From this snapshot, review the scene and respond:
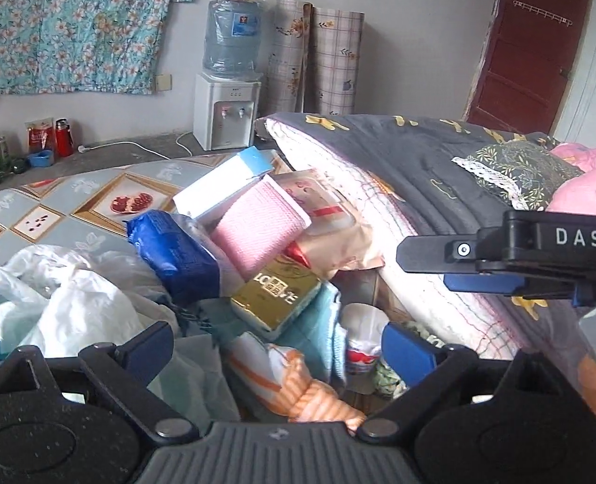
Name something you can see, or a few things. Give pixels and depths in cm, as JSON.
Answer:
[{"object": "blue pack", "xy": [171, 251], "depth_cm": 31.1}, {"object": "pink knitted pack", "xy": [258, 228], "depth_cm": 37.3}, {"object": "light blue cloth", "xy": [321, 332], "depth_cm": 29.0}, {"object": "gold packet", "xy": [279, 295], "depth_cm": 32.1}, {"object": "white plastic bag", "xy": [58, 299], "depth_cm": 18.5}, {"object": "bed", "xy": [439, 167], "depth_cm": 64.3}]

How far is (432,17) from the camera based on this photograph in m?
1.891

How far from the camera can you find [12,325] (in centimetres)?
16.8

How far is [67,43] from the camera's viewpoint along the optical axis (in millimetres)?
1170

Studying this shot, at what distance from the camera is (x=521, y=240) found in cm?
11.2

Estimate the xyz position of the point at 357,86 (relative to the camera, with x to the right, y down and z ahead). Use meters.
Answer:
(0.377, -0.960, 2.007)

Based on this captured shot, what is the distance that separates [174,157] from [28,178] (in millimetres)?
739

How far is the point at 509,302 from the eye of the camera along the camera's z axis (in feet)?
1.183

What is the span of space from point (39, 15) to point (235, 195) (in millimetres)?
1559

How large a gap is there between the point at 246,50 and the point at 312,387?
5.115ft

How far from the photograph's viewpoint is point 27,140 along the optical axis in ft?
4.394

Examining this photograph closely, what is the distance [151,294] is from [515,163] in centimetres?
68.2

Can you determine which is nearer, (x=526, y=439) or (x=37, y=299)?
(x=526, y=439)

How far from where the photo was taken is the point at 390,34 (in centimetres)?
186.3

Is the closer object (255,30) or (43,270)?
(43,270)

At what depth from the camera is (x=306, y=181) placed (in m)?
0.477

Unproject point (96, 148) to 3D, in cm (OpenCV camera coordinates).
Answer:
(-102.5, -48.2, 153.7)

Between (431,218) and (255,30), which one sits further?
(255,30)
